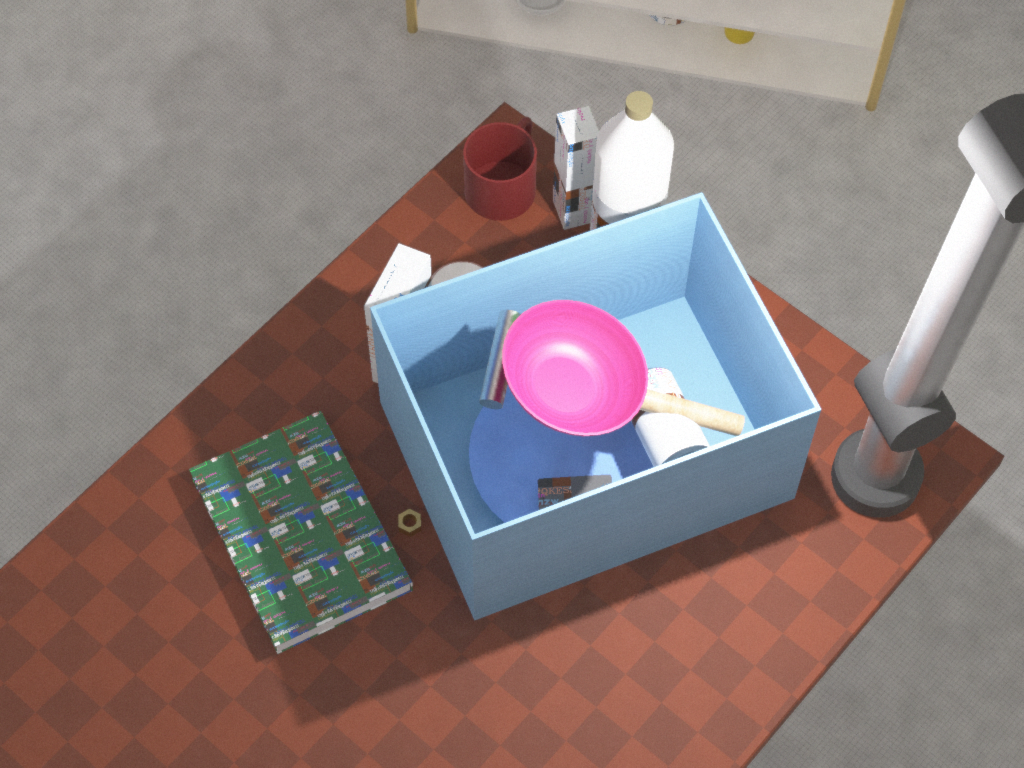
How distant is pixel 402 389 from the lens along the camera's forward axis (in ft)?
7.143

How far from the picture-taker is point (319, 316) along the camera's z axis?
96.39 inches

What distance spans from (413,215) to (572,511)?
1.865ft

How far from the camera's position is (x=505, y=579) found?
2.193 meters

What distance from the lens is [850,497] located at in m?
2.305

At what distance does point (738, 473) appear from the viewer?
2201mm

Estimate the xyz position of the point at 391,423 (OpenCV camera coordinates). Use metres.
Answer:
(-0.141, 0.046, 2.362)

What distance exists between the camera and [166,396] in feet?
10.858

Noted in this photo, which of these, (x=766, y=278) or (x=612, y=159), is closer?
(x=612, y=159)

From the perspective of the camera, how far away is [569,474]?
2.340 metres

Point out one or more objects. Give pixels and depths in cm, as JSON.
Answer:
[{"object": "book", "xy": [300, 531], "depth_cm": 228.4}, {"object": "bottle", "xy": [631, 163], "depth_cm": 226.2}]

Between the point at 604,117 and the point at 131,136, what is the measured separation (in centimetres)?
83.9

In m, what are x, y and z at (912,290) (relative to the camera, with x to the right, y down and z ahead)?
(0.680, -0.159, 3.416)

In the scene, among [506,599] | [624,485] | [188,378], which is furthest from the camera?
[188,378]

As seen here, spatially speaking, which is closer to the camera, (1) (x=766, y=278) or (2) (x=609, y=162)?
(2) (x=609, y=162)

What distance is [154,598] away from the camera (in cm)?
227.0

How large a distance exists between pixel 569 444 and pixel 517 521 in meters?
0.297

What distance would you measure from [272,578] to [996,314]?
1.608 m
